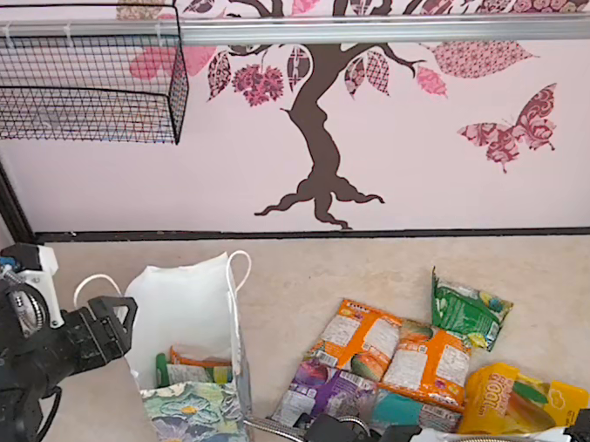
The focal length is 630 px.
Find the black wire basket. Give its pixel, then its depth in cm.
(133, 93), 83.0 cm
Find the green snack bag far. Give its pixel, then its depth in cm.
(478, 316), 105.7 cm
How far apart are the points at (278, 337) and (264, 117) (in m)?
0.38
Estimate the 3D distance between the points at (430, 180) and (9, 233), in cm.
80.8
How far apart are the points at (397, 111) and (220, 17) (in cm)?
33.3
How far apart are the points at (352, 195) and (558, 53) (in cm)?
42.4
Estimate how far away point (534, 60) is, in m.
1.02
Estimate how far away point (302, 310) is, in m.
1.11
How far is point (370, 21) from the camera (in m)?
0.95
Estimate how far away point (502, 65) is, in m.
1.02
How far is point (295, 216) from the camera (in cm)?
123.8
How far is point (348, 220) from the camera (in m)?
1.26
